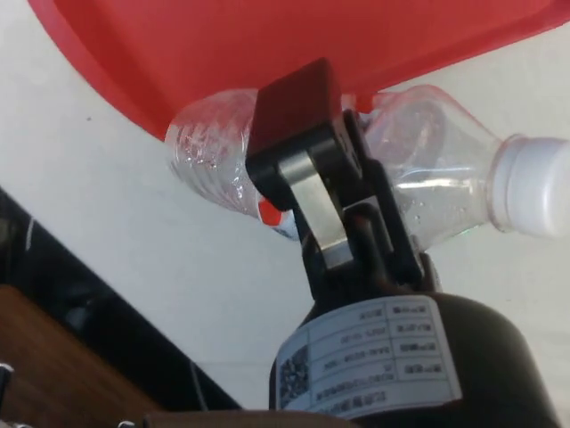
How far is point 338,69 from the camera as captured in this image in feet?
1.436

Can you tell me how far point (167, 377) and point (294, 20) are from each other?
0.697 m

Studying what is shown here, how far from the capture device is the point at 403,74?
42.8 centimetres

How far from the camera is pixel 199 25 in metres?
0.427

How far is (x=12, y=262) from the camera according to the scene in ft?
2.483

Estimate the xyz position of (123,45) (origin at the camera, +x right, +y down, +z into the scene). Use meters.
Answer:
(-0.133, -0.145, 0.444)

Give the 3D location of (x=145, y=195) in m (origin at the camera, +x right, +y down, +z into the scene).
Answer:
(-0.148, -0.029, 0.569)

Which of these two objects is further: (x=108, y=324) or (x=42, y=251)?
(x=108, y=324)

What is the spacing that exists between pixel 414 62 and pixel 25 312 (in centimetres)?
68.5

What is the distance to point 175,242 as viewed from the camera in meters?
0.617

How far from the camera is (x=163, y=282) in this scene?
671 mm

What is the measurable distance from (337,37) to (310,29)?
0.021m

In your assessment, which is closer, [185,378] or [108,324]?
[108,324]

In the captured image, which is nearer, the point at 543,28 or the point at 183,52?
the point at 543,28

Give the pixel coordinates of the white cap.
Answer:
[538, 188]

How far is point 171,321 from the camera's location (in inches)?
28.83

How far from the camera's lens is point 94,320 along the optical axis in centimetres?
83.2

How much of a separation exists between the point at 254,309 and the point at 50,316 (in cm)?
35.3
